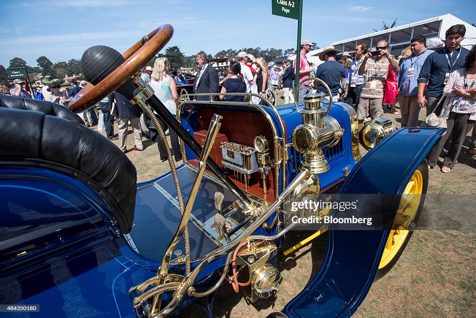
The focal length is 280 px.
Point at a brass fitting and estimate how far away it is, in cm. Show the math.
Pixel: (315, 134)
Edge pixels: (314, 173), (317, 94)
Apparent size = √((317 − 314)² + (173 − 94)²) = 79 px
Actual size ≈ 36.0 cm
Distance from the camera = focal length × actual size / apparent size = 280 × 36.0 / 79 = 127.6 cm
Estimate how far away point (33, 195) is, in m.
0.810
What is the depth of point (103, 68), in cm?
78.3
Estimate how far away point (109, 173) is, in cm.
82.4
